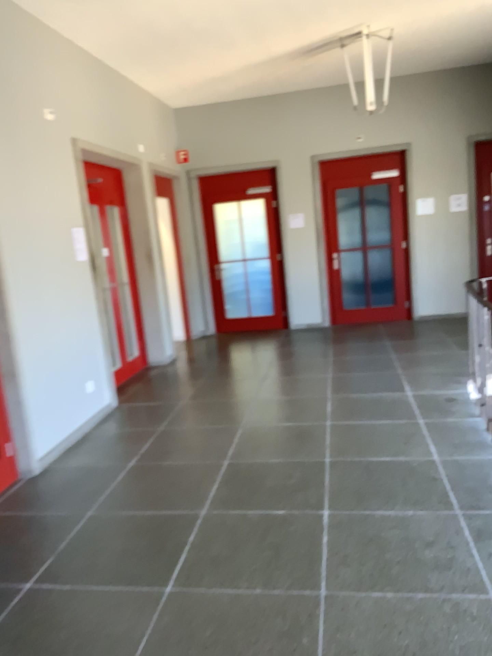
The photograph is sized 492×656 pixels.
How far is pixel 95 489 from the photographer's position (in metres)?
3.49

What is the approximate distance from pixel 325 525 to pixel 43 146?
350 cm

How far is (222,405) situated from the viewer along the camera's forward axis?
497cm

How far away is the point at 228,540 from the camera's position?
9.11ft

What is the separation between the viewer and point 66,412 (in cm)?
440

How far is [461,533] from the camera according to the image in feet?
8.79

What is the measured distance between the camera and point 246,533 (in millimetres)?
2834

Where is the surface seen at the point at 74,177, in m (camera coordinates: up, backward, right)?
(1.28, -4.92, -1.52)

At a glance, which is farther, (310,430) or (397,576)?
(310,430)

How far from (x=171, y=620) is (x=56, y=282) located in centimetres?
293

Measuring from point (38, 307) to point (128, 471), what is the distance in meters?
1.41

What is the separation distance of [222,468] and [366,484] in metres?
0.94

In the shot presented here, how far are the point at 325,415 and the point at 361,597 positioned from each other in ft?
7.19

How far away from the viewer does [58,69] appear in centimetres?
478

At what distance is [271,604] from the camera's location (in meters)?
2.29

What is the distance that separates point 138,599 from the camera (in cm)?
240

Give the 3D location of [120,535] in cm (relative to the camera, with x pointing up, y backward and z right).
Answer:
(-114, -292, -66)

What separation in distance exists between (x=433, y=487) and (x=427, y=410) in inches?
49.6

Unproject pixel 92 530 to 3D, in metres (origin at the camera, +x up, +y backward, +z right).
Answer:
(-1.14, -3.00, -0.83)

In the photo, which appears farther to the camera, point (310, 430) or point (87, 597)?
point (310, 430)
